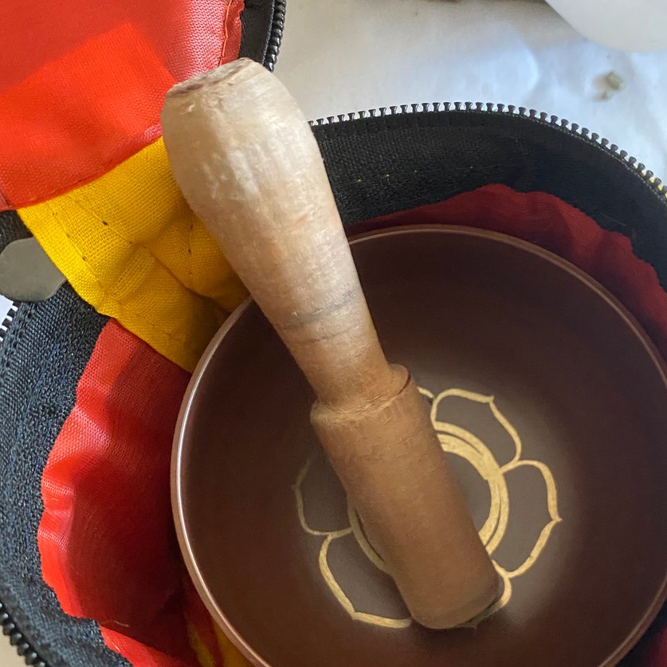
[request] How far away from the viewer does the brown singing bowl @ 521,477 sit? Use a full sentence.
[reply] The depth of the brown singing bowl @ 521,477 is 29.3cm.
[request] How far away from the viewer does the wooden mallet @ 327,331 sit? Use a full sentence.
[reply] The depth of the wooden mallet @ 327,331 is 23.6cm.
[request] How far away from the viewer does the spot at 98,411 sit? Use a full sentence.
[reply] The depth of the spot at 98,411 is 26.1cm.
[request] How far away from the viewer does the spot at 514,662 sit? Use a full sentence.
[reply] The depth of the spot at 514,662 is 27.3cm.
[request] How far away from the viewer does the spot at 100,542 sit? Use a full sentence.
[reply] The depth of the spot at 100,542 is 26.3cm.
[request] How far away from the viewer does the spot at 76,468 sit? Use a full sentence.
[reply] The depth of the spot at 76,468 is 25.7cm.
